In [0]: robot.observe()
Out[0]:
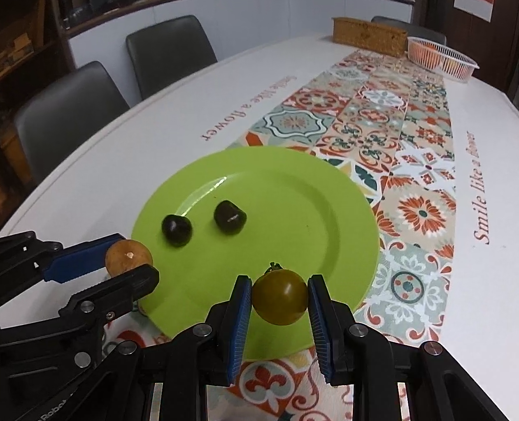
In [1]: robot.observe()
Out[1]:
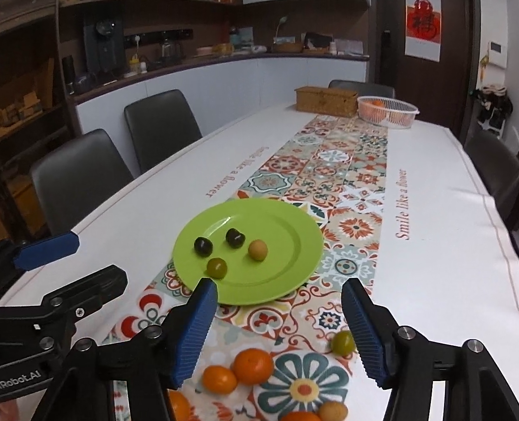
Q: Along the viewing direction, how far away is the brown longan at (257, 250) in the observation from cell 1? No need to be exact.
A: 34cm
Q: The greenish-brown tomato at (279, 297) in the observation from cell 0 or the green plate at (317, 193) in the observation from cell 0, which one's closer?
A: the greenish-brown tomato
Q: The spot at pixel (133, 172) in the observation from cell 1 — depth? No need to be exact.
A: 111cm
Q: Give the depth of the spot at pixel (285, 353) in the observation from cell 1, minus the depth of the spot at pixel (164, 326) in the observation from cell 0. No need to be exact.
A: 8cm
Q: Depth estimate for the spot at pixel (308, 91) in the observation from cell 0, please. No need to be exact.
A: 43cm
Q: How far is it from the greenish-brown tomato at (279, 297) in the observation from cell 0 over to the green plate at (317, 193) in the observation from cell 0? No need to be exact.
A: 15cm
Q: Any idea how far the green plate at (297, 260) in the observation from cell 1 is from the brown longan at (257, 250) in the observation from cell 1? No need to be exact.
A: 5cm
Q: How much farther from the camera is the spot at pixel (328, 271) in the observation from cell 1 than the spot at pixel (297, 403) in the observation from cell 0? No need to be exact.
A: 20cm
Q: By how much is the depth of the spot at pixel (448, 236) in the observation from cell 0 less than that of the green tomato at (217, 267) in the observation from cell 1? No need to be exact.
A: 11cm
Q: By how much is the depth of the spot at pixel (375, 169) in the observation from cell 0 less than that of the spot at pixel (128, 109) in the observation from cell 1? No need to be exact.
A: 69cm
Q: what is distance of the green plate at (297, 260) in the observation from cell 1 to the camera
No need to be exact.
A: 34cm
